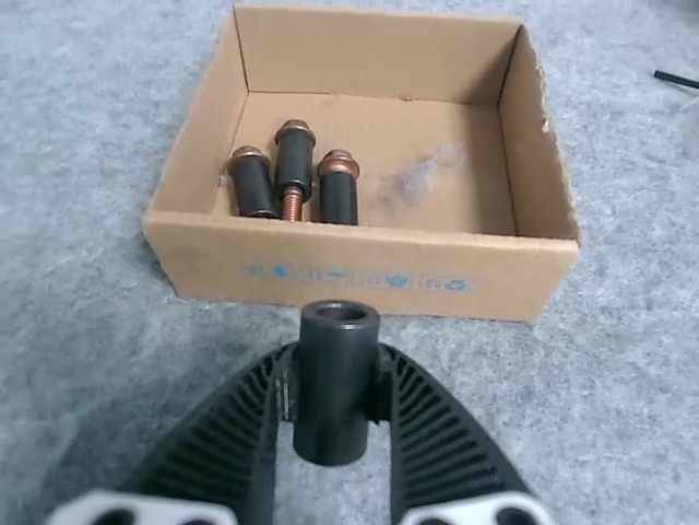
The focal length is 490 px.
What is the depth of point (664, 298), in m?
0.217
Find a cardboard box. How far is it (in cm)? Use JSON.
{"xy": [430, 97], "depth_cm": 28.9}
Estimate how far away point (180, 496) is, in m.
0.076
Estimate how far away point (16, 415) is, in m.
0.177
